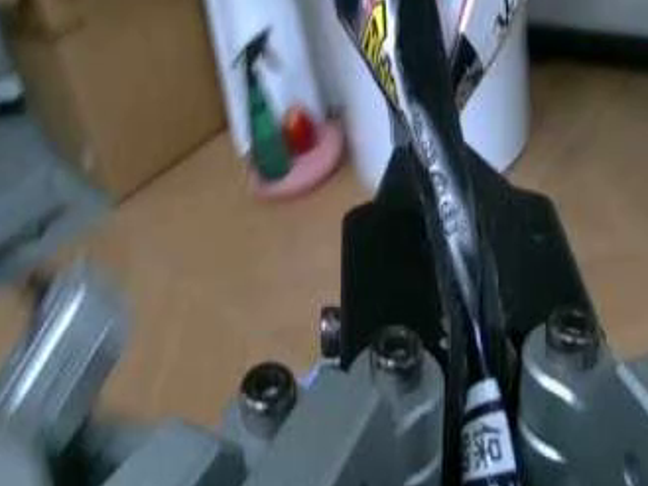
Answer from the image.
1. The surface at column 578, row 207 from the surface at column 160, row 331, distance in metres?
0.72
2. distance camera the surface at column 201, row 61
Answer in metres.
1.52
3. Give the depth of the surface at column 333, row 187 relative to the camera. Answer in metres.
1.27
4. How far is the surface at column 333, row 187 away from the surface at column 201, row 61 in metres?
0.47
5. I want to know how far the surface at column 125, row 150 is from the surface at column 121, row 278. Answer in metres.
0.29
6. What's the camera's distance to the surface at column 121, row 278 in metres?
1.27
